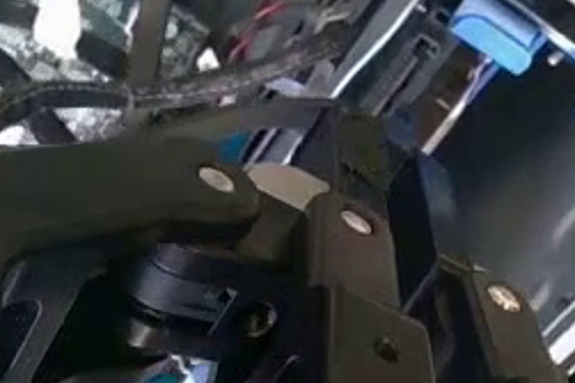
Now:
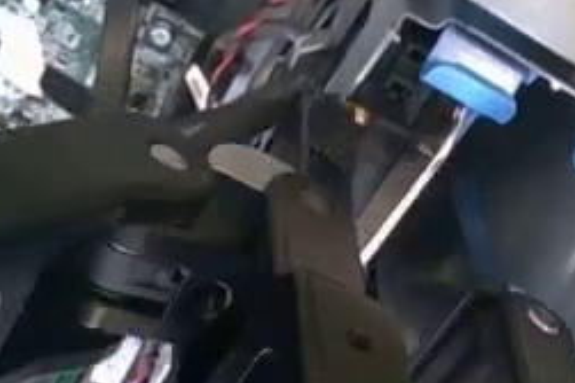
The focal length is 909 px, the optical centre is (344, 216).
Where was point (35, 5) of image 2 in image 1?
out of view
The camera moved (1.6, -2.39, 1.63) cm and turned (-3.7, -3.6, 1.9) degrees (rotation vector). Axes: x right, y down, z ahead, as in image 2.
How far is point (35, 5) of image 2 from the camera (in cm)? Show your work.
Same point in image 1: out of view, so can't triangulate
Depth by eye ≈ 29.0 cm
